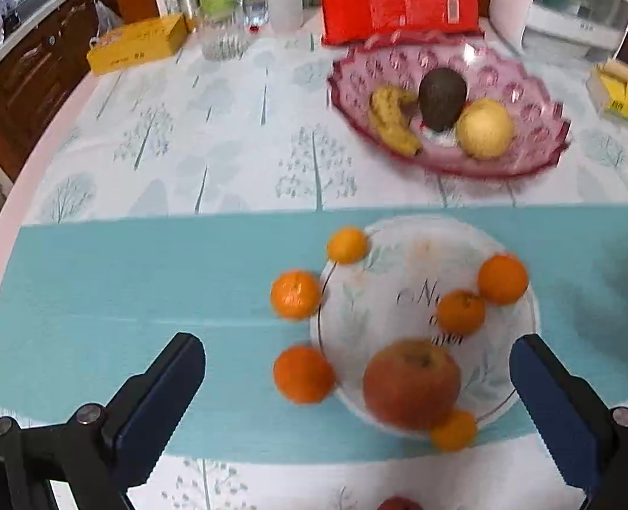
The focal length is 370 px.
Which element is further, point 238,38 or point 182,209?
point 238,38

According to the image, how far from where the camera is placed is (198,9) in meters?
0.545

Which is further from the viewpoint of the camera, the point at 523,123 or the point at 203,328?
the point at 523,123

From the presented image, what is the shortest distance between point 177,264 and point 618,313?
45.0cm

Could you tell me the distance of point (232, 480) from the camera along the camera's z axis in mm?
240

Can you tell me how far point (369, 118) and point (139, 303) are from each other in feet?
0.972

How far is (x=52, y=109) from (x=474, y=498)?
1.786 meters

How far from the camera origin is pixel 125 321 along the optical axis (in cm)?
30.9

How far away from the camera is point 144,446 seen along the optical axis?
2.95 inches

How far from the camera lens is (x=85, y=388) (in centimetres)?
27.7

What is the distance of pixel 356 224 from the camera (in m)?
0.347

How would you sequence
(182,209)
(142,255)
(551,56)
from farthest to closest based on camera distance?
(551,56) → (182,209) → (142,255)

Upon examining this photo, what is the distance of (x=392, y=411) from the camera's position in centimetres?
22.1

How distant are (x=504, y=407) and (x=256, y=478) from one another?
0.205 meters

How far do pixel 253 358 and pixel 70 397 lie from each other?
0.193m

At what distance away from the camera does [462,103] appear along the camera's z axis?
367mm

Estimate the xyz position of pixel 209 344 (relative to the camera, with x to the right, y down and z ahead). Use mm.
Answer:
(-90, 76, 296)

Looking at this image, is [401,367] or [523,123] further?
[523,123]

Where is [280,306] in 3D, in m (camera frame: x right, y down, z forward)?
(-0.027, 0.040, 0.284)

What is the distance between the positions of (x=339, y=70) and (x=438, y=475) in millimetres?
410

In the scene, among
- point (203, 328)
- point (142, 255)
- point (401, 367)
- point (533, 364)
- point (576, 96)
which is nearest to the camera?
point (533, 364)

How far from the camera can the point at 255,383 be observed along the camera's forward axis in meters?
0.278

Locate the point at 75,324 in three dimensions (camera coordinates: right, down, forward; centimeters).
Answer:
(-24.4, 7.3, 30.8)
